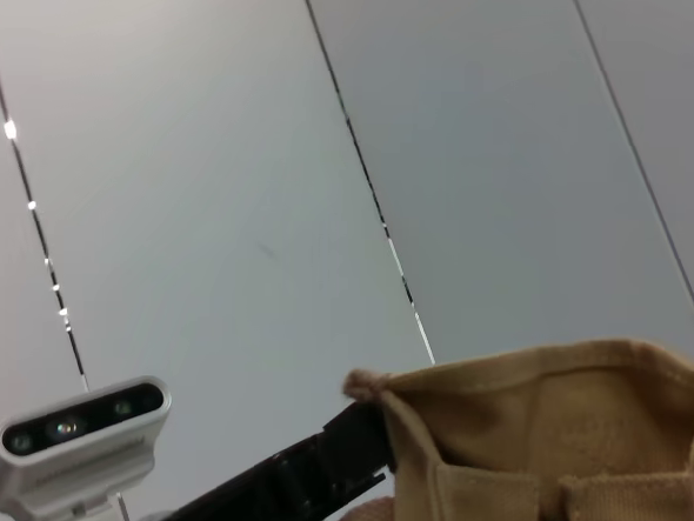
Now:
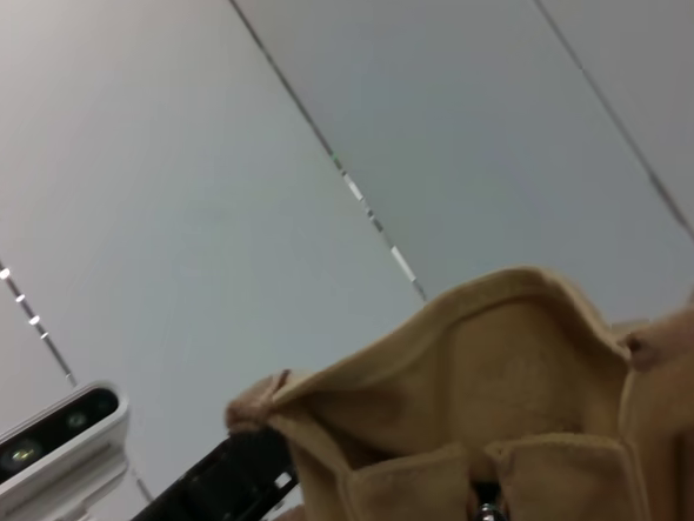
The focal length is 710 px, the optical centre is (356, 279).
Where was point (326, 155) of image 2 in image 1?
[375, 218]
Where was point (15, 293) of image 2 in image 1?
[53, 282]
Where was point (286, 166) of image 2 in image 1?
[335, 219]
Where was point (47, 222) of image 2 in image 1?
[99, 223]
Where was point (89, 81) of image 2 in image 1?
[171, 102]
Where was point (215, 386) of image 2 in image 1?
[220, 416]
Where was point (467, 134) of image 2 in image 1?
[520, 226]
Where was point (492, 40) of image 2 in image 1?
[564, 143]
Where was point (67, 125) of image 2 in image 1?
[141, 137]
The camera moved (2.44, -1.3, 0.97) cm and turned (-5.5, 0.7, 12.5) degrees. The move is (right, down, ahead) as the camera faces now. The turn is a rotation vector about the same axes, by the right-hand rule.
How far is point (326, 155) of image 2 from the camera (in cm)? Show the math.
Same point in image 1: (375, 218)
Lens distortion: small
With the camera's turn undone = (375, 218) rotated by (5.5, -0.7, -12.5) degrees = (345, 147)
Disparity in x = 345 - 326 = 19 px
Pixels from centre = 345 - 356 = -11 px
Depth = (focal length × move right - pixels from centre × move ahead) / disparity = (710 × 2.44 - (-11) × 0.97) / 19 = (1732.4 - (-10.67)) / 19 = 1743.07 / 19 = 91.7 cm
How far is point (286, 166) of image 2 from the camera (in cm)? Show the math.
Same point in image 1: (335, 219)
Lens distortion: small
With the camera's turn undone = (335, 219) rotated by (5.5, -0.7, -12.5) degrees = (306, 157)
Disparity in x = 306 - 286 = 20 px
Pixels from centre = 306 - 356 = -50 px
Depth = (focal length × move right - pixels from centre × move ahead) / disparity = (710 × 2.44 - (-50) × 0.97) / 20 = (1732.4 - (-48.5)) / 20 = 1780.9 / 20 = 89.0 cm
